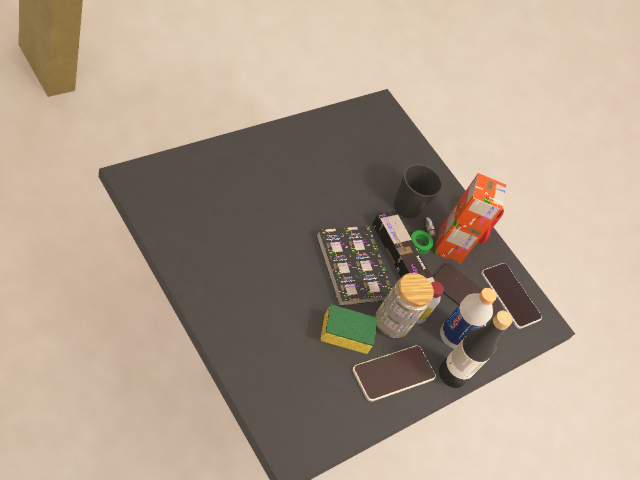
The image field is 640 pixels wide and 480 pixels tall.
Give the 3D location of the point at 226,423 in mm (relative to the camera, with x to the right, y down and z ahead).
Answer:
(-242, 474, 2225)

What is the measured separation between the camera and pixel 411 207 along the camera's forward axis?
187.6 centimetres

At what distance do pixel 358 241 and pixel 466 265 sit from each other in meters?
0.26

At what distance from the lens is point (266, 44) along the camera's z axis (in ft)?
10.09

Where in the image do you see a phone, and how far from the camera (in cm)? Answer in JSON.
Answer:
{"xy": [393, 373], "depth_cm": 166.9}

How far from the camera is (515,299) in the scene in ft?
6.11

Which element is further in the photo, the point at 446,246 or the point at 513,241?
the point at 513,241

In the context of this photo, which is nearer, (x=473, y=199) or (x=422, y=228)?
(x=473, y=199)

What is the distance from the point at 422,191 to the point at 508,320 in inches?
18.66

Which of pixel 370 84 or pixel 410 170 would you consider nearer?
pixel 410 170

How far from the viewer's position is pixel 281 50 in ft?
10.11

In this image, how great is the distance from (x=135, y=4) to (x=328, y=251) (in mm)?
1628

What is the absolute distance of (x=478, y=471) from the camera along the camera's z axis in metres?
2.35

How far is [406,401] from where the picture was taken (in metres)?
1.65

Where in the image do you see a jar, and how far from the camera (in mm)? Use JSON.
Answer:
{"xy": [404, 305], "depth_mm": 1630}

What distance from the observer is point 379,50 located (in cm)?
323.5

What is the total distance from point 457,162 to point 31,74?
1442 millimetres

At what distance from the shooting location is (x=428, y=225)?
1898 millimetres

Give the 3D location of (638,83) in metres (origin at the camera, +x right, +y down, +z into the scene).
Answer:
(1.329, -0.653, 3.591)
